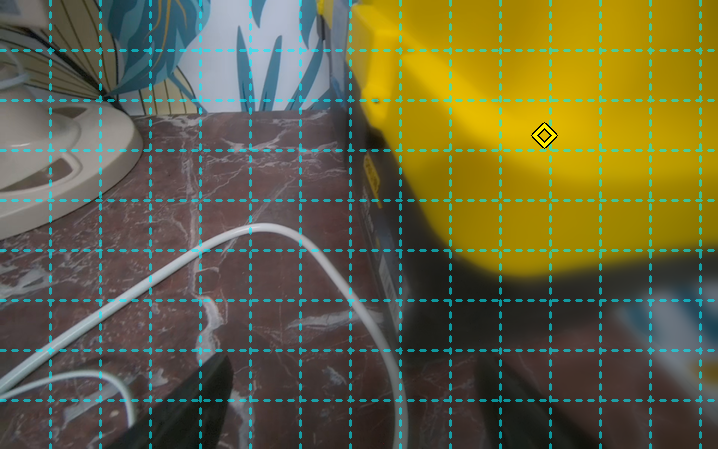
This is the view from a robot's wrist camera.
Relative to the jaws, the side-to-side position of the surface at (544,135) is 34 mm to the right.
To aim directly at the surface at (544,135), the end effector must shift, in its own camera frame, up.
